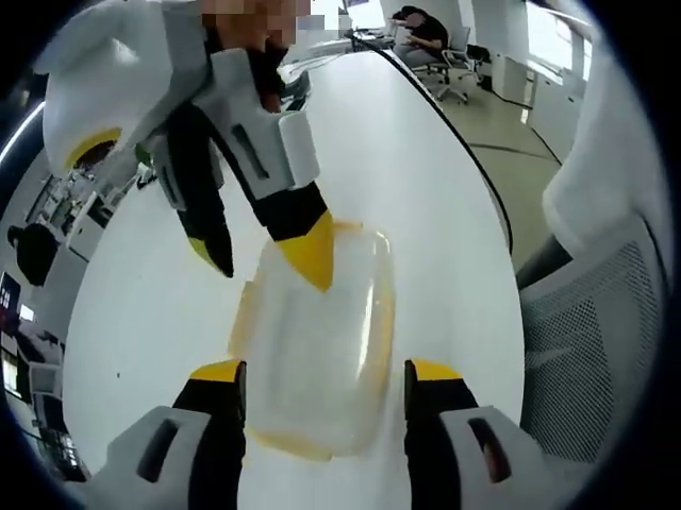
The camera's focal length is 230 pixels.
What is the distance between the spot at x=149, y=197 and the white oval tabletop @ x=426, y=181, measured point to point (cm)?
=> 76
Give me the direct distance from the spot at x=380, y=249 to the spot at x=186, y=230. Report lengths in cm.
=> 20
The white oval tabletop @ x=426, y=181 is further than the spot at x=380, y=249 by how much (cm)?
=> 4
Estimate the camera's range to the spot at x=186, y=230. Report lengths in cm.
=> 14
